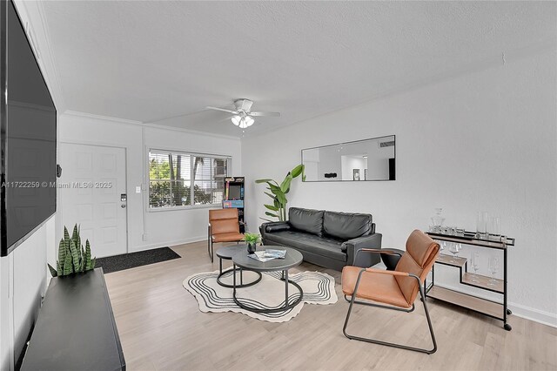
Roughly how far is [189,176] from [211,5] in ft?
14.2

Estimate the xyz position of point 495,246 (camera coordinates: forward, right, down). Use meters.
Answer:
(2.28, 1.98, 0.56)

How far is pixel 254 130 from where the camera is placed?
5480 mm

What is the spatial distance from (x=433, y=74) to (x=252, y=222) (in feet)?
15.2

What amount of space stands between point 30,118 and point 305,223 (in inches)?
145

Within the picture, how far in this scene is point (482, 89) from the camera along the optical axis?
268 centimetres

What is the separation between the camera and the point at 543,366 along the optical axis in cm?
179

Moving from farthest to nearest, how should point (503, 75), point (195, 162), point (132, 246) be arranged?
point (195, 162)
point (132, 246)
point (503, 75)

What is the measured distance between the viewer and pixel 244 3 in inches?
67.7

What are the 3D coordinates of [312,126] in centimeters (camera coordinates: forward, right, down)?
(461, 62, -109)

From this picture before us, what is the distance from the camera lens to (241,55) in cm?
238

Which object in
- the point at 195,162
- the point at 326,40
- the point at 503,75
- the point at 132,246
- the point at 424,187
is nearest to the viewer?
the point at 326,40

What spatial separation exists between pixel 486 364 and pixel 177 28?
343cm

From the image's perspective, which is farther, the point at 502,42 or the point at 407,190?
the point at 407,190

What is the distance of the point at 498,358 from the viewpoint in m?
1.86

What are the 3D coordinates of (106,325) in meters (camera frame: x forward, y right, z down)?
(1.39, -0.96, 0.78)

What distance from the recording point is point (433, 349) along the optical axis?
1913 millimetres

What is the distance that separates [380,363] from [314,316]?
0.74m

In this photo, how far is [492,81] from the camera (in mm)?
2619

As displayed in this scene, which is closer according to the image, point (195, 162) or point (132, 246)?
point (132, 246)

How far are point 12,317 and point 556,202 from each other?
159 inches

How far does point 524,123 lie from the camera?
2.44 metres

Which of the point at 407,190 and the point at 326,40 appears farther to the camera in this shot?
the point at 407,190
